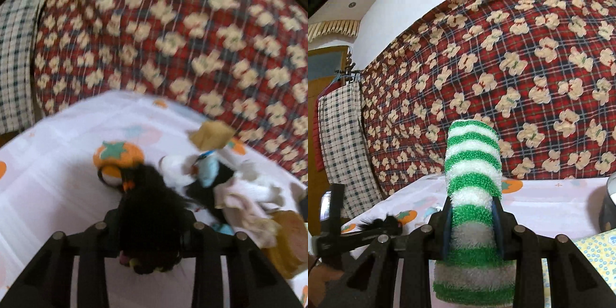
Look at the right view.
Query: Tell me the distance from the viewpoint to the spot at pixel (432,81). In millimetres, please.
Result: 484mm
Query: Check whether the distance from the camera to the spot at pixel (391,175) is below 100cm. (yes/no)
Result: yes
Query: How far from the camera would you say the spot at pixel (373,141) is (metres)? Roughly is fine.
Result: 0.87m
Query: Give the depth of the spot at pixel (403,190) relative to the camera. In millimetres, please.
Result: 577mm
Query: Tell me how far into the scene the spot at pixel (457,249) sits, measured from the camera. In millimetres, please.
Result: 75mm
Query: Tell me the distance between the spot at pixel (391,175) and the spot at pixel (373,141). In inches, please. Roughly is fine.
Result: 11in
